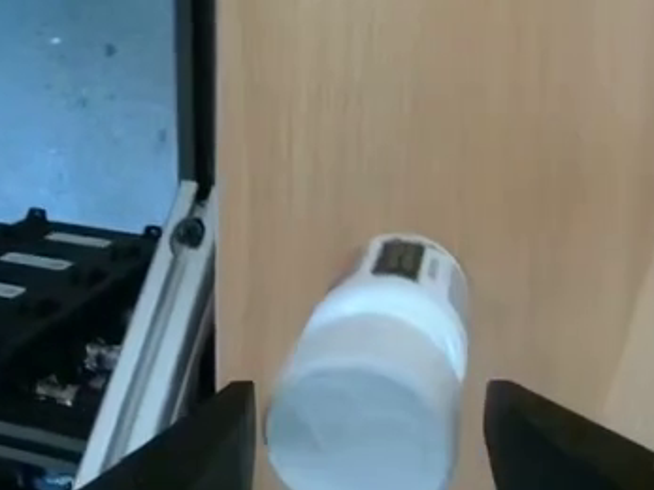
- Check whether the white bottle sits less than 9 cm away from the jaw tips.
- yes
